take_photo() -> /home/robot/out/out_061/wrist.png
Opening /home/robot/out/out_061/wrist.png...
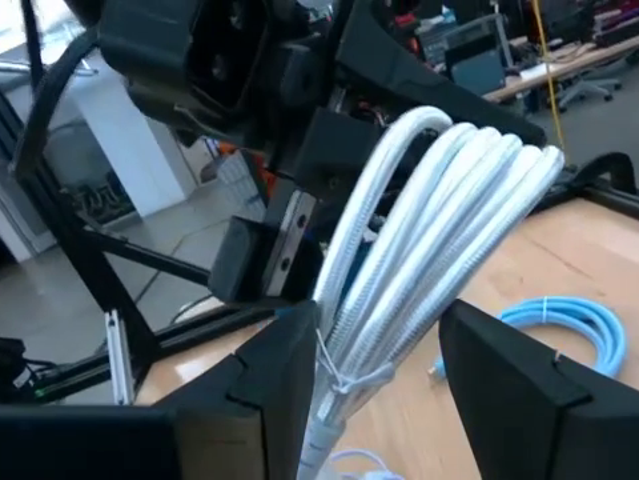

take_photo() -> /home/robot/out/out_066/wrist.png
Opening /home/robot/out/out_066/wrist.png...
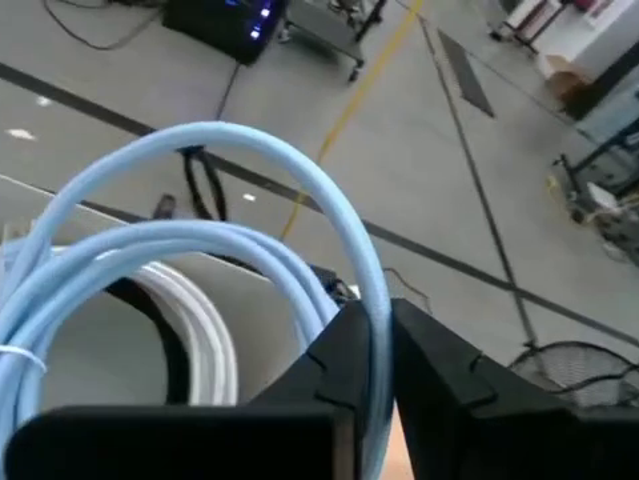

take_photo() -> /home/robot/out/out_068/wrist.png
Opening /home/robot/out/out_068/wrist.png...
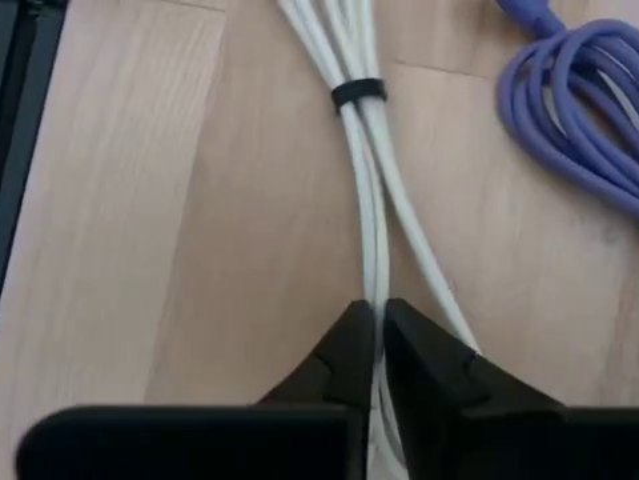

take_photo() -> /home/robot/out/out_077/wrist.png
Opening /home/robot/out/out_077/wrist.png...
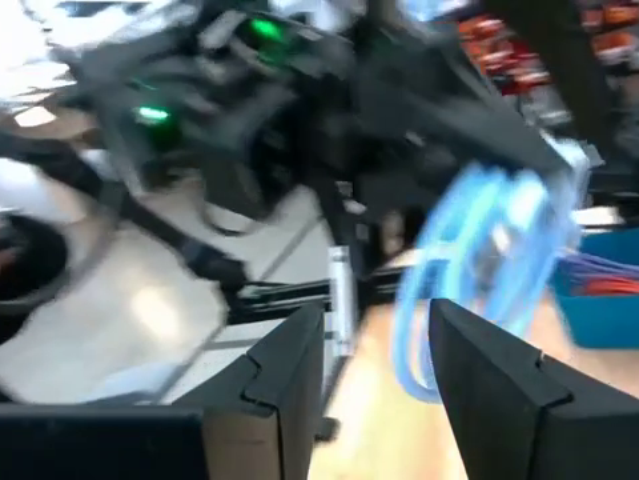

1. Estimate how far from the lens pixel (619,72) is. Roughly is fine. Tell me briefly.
Roughly 176 cm from the viewpoint.
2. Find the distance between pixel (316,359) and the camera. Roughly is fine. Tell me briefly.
The depth is 8 cm.
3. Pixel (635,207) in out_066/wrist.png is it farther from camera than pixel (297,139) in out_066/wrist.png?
Yes.
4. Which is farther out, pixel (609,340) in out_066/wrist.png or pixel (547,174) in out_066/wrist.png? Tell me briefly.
Pixel (547,174) in out_066/wrist.png.
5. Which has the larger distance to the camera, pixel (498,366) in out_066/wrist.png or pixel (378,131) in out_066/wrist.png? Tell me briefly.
I think pixel (378,131) in out_066/wrist.png.
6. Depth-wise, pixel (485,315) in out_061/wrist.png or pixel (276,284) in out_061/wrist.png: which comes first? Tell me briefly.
Closer: pixel (485,315) in out_061/wrist.png
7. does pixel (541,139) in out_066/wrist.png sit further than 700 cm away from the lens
No.
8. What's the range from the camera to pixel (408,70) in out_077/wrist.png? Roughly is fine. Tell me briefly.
It's 17 cm away.
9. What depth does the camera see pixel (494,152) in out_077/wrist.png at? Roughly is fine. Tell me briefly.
16 cm, roughly.
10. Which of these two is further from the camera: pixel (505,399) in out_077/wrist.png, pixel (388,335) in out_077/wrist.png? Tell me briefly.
The more distant is pixel (388,335) in out_077/wrist.png.
